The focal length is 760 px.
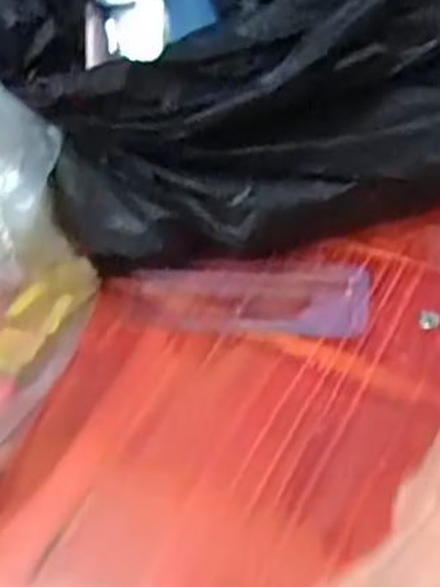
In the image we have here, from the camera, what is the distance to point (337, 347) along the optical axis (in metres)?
0.393

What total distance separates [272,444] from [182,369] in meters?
0.065

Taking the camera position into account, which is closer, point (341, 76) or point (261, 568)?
point (261, 568)

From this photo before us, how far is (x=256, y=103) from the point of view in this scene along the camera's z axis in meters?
0.379

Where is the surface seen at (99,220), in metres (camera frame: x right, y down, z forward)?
(-0.065, -0.040, 0.420)

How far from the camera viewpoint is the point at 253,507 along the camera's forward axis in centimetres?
35.9

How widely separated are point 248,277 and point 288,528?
135 millimetres

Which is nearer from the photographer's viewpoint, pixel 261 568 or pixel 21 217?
pixel 261 568

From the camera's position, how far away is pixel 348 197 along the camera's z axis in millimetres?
413

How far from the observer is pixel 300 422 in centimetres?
37.5

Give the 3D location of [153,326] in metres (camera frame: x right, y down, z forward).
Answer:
(-0.036, 0.018, 0.418)

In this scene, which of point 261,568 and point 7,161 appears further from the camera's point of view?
point 7,161

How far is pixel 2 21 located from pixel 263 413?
223 millimetres

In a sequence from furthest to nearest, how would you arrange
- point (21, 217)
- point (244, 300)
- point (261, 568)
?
point (244, 300)
point (21, 217)
point (261, 568)

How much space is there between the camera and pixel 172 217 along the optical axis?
41.2cm

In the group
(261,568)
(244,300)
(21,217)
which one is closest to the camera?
(261,568)

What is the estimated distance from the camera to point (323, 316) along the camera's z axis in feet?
1.358

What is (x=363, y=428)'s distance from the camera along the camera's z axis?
365 millimetres

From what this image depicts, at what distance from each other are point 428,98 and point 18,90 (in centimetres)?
21.4

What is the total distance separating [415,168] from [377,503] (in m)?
0.178

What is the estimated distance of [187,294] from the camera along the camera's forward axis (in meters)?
0.430

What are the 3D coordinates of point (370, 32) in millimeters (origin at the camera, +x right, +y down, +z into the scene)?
(81, -140, 403)
